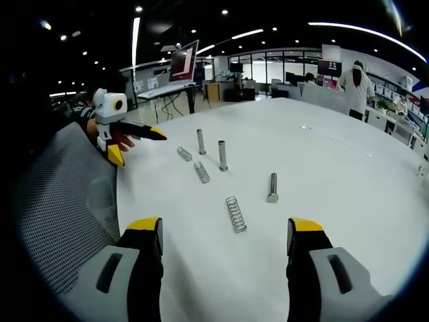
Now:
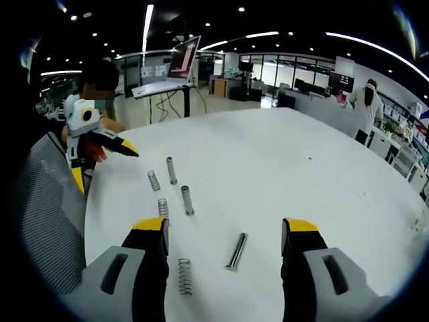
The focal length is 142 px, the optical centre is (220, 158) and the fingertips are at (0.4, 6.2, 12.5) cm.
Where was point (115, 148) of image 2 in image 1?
[144, 134]
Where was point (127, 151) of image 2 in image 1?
[156, 136]
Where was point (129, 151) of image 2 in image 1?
[157, 135]
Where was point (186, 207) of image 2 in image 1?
[220, 163]
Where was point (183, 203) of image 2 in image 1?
[217, 161]
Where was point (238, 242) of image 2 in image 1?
[271, 179]
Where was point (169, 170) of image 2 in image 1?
[199, 141]
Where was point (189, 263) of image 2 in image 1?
[235, 202]
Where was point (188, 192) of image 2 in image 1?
[224, 145]
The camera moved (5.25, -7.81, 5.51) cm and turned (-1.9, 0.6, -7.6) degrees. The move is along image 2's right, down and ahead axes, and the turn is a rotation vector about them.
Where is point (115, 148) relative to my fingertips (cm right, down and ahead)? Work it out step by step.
Match in image 1: (144, 134)
Lens distortion: too large to triangulate
Depth ≈ 24.2 cm
Right of the camera ≈ -22.1 cm
Down from the camera ≈ -2.2 cm
Offset = (right, down, depth) - fingertips = (-22.1, -2.2, 24.2) - (0.4, 6.2, 12.5) = (-22.5, -8.4, 11.7) cm
Would closing now pinch that exact spot? no
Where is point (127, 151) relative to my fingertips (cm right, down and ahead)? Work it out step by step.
Match in image 1: (156, 136)
Lens distortion: too large to triangulate
Depth ≈ 25.6 cm
Right of the camera ≈ -19.6 cm
Down from the camera ≈ -1.6 cm
Offset = (right, down, depth) - fingertips = (-19.6, -1.6, 25.6) - (0.4, 6.2, 12.5) = (-20.0, -7.8, 13.1) cm
Would closing now pinch that exact spot? no
